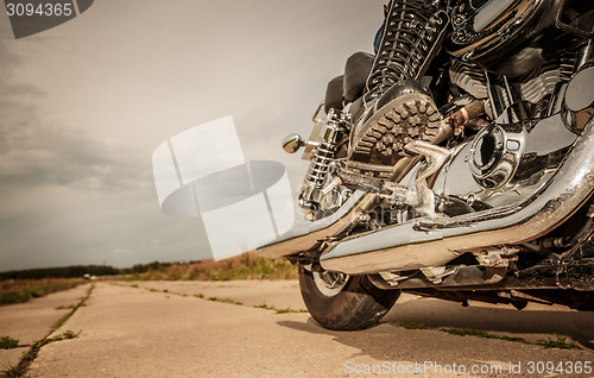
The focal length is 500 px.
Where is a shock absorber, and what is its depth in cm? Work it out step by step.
Position in the image: (323, 159)
Edge pixels: (307, 208), (340, 112)
Size in pixels = sqrt((340 - 307)**2 + (208 - 112)**2) = 102 px
Actual size ~ 29.3 cm
Distance = focal length * actual size / size in pixels = 500 * 29.3 / 102 = 143.6 cm
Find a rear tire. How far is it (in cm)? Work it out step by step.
Position in the image: (345, 300)
Edge pixels: (301, 290), (389, 309)
Size in pixels = sqrt((389 - 301)**2 + (309 - 290)**2) = 90 px
Actual size ~ 26.8 cm
Distance = focal length * actual size / size in pixels = 500 * 26.8 / 90 = 148.9 cm
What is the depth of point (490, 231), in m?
0.831
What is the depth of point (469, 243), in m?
0.855
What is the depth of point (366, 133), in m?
1.083
